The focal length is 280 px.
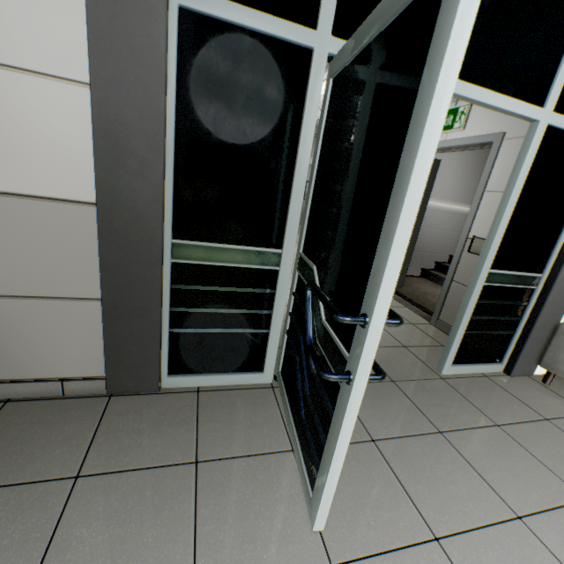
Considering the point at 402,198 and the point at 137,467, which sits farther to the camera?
the point at 137,467

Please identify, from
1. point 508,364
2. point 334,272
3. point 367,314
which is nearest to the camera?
point 367,314

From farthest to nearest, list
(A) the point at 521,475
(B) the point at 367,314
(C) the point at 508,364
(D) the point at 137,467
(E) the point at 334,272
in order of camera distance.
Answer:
(C) the point at 508,364, (A) the point at 521,475, (D) the point at 137,467, (E) the point at 334,272, (B) the point at 367,314

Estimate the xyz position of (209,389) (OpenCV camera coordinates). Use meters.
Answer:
(-0.48, 0.71, 1.87)

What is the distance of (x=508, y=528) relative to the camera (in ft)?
4.29

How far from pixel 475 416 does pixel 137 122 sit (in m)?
2.74

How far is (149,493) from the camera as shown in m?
1.21

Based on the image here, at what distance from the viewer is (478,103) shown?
173cm

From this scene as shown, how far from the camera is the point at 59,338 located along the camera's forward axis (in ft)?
5.05

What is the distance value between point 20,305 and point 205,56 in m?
1.52

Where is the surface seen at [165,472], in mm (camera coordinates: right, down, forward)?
(-542, 885, 1309)

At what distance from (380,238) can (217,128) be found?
106 centimetres

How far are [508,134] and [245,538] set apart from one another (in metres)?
3.81

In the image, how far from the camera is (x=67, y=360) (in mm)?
1591

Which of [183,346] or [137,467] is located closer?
[137,467]

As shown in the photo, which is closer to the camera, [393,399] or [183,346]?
[183,346]

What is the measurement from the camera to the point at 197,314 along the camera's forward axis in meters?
1.73

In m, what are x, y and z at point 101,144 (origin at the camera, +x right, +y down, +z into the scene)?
(-0.81, -0.62, 1.27)

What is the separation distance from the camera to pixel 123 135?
1.28 m

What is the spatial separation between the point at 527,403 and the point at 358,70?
271cm

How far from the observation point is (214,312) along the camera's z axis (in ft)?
5.75

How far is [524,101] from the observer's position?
5.90 feet

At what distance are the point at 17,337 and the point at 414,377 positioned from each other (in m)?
2.70
